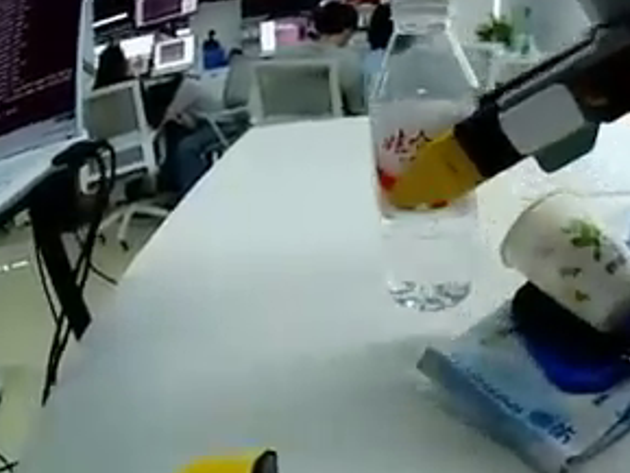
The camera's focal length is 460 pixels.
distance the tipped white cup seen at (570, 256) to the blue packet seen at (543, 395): 0.084 metres
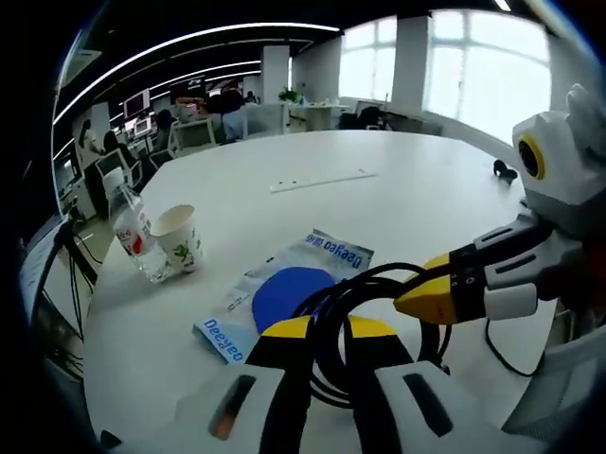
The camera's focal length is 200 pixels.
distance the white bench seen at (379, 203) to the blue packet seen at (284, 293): 0.276 metres
